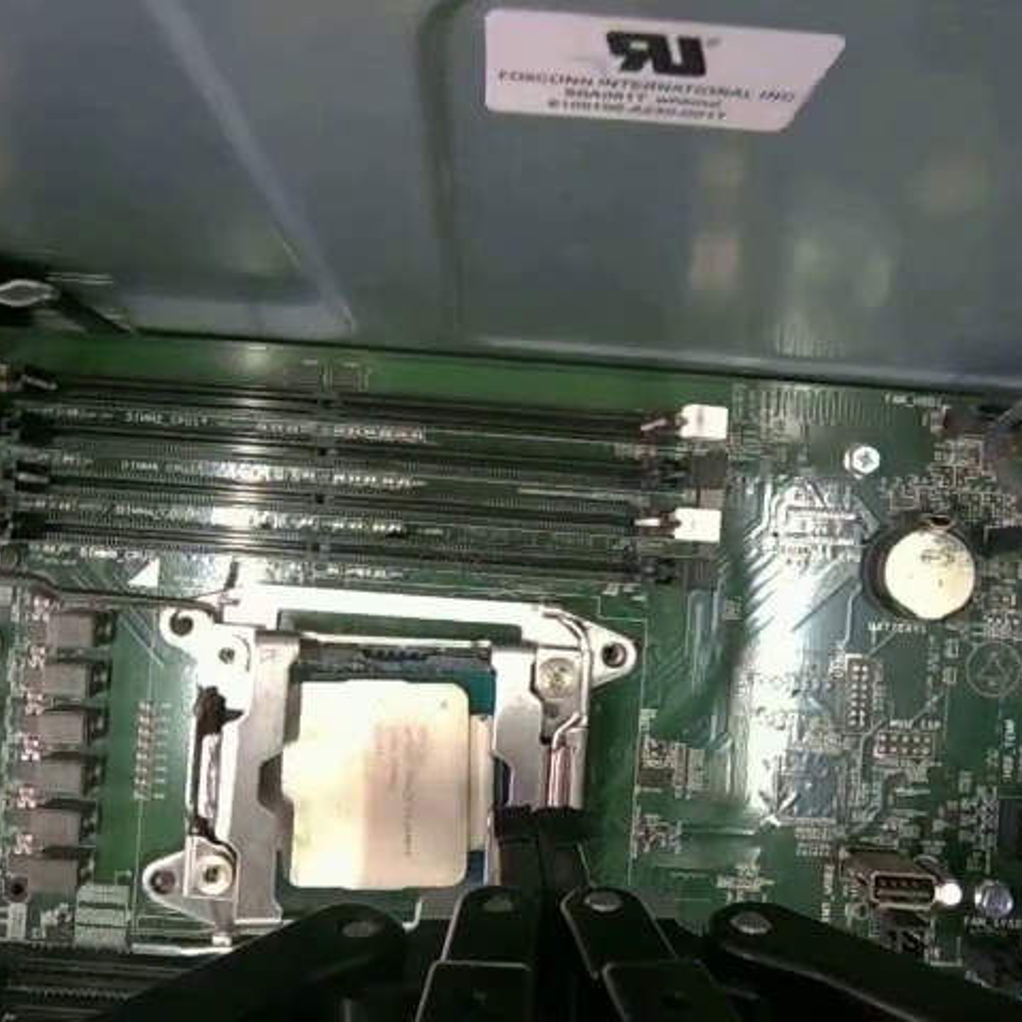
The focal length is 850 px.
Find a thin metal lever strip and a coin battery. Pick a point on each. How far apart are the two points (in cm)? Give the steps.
Thin metal lever strip: pixel (558, 767), depth ≈ 17.8 cm
Coin battery: pixel (922, 569), depth ≈ 17.9 cm
Gap in the image plane ≈ 8.8 cm
Depth gap = 17.9 − 17.8 = 0.1 cm
Distance = √(gap in the image plane² + depth gap²) = √(8.8² + 0.1²) = 8.8 cm
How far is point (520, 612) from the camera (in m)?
0.182
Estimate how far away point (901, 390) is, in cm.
18.7
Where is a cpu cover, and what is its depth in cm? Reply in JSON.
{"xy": [239, 724], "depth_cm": 17.6}
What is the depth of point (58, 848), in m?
0.179
